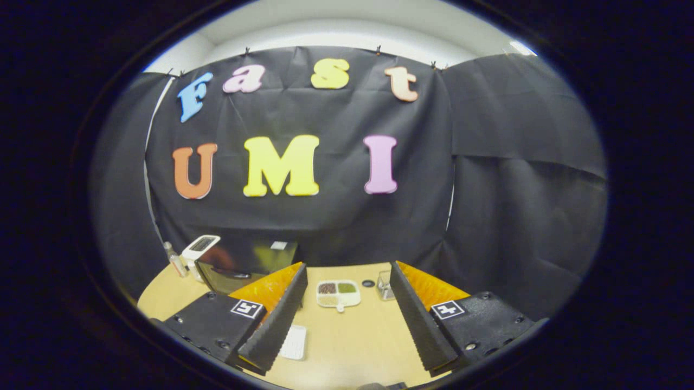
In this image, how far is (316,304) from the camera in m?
0.494

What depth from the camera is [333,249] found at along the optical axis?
2.686ft

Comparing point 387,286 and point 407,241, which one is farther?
point 407,241

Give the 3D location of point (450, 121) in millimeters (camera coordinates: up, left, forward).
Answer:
(499, -559, 782)

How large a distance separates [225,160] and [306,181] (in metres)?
0.436

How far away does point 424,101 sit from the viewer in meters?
0.738

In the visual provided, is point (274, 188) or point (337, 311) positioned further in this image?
point (274, 188)

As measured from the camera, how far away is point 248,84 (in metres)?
0.581

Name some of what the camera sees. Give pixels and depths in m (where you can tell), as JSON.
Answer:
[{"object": "small glass jar", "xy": [385, 285]}, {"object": "small clear bottle", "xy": [174, 259]}, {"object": "wooden table", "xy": [352, 341]}, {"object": "dark toaster oven", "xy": [246, 265], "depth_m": 0.412}]

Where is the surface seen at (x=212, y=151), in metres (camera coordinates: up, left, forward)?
(0.264, 0.695, 0.628)

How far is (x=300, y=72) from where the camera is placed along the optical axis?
0.633 metres

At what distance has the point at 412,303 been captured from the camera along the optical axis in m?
0.084

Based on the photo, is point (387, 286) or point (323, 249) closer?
point (387, 286)

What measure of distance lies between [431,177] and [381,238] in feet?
1.426

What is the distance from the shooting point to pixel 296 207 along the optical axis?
0.767 metres

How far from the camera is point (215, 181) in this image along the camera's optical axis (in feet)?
2.142

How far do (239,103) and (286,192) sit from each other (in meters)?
0.608

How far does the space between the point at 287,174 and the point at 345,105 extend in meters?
0.469
